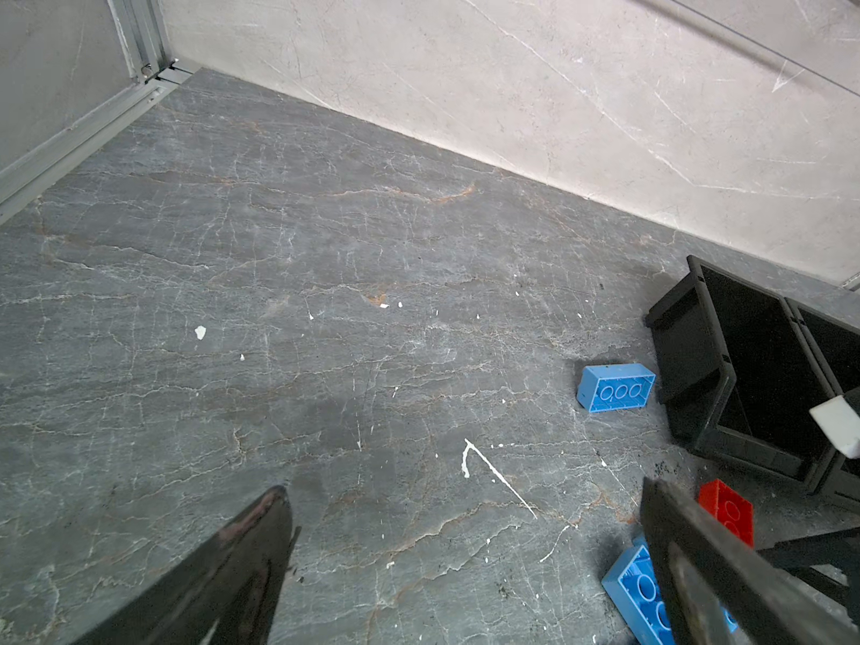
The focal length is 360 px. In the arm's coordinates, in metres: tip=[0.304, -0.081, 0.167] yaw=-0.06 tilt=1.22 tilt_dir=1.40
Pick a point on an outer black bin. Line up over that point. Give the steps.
Outer black bin: at (761, 401)
Going straight down, the gripper lands at: (387, 591)
Gap right in the image ≈ 0.352 m
Gap up in the image ≈ 0.151 m
Image right, in the arm's axes = (cos(yaw), sin(yaw)) = (cos(-0.06), sin(-0.06)) = (0.998, -0.060)
Image up, in the arm's axes = (-sin(yaw), cos(yaw)) = (0.060, 0.998)
Move = gap right × image right + gap up × image up = 0.352 × (0.998, -0.060) + 0.151 × (0.060, 0.998) = (0.360, 0.130) m
New position = tip + move = (0.304, -0.081) + (0.360, 0.130) = (0.664, 0.049) m
Distance to move = √(0.360² + 0.130²) = 0.383 m
Lined up to begin with (within 0.02 m)? 0.383 ≥ 0.02, so no
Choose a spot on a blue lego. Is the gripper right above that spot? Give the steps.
Blue lego: at (614, 386)
Going straight down, the gripper lands at: (387, 591)
Gap right in the image ≈ 0.169 m
Gap up in the image ≈ 0.134 m
Image right, in the arm's axes = (cos(yaw), sin(yaw)) = (cos(-0.06), sin(-0.06)) = (0.998, -0.060)
Image up, in the arm's axes = (-sin(yaw), cos(yaw)) = (0.060, 0.998)
Move = gap right × image right + gap up × image up = 0.169 × (0.998, -0.060) + 0.134 × (0.060, 0.998) = (0.177, 0.124) m
New position = tip + move = (0.304, -0.081) + (0.177, 0.124) = (0.481, 0.043) m
Distance to move = √(0.177² + 0.124²) = 0.216 m
Lined up (within 0.02 m)? 0.216 ≥ 0.02, so no
